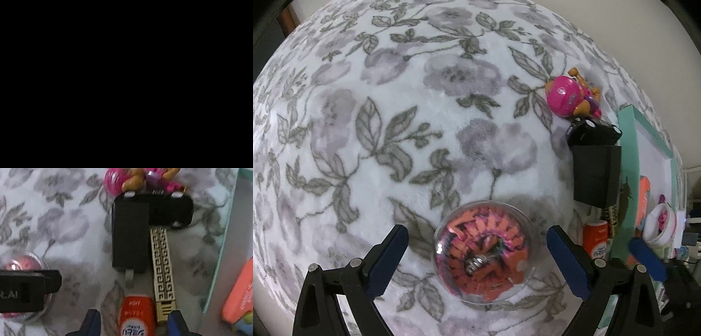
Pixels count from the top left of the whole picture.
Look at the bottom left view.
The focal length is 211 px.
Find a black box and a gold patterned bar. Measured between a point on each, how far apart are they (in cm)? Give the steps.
Black box: pixel (130, 234), depth ≈ 15.6 cm
Gold patterned bar: pixel (164, 270), depth ≈ 16.3 cm
Offset in the image plane ≈ 3.8 cm
Depth offset = 16.3 - 15.6 = 0.7 cm
Straight-line distance = √(offset in the image plane² + depth offset²) = √(3.8² + 0.7²) = 3.9 cm
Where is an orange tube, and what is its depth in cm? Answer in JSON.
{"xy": [136, 335], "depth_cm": 14.6}
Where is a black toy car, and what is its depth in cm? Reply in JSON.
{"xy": [171, 211], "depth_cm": 18.4}
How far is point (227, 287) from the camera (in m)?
0.167
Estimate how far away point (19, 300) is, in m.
0.121
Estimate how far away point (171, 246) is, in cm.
19.2
